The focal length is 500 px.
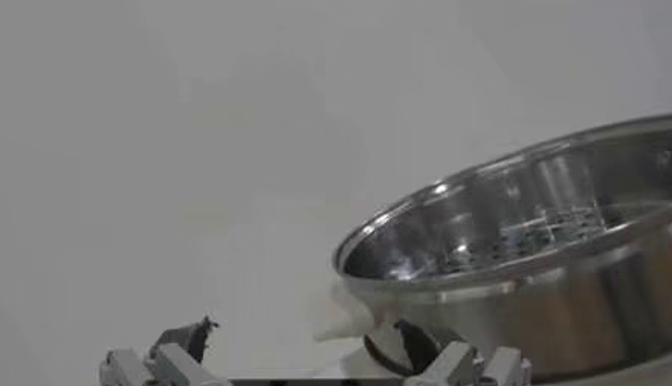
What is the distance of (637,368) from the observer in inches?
10.52

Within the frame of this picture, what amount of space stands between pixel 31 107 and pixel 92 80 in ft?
0.26

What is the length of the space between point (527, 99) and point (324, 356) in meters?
0.46

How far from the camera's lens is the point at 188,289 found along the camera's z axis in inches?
25.18

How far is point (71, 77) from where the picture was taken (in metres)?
0.58

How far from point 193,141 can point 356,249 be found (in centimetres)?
29.0

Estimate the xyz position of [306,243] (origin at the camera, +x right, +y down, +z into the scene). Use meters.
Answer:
(-0.042, 0.068, 0.675)

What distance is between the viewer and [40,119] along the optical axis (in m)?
0.57

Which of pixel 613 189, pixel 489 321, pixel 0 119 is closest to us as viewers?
pixel 489 321

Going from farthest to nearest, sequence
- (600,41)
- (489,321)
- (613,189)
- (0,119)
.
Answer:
1. (600,41)
2. (0,119)
3. (613,189)
4. (489,321)

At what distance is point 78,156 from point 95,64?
113 millimetres

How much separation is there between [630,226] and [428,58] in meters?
0.48

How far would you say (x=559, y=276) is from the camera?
0.26m

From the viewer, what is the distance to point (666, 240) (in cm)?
26.1

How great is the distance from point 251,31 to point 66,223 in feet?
1.09

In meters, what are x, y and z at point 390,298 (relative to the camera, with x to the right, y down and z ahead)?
(0.033, 0.065, 0.315)

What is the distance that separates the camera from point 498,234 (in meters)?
0.50

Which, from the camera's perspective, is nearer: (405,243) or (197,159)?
(405,243)

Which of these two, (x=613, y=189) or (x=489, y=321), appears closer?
(x=489, y=321)

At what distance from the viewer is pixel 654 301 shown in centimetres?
26.4

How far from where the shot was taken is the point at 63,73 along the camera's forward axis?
0.57 meters

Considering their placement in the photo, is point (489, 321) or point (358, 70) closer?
point (489, 321)

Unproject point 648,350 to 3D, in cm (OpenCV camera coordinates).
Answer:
(15.6, 7.9, 26.7)
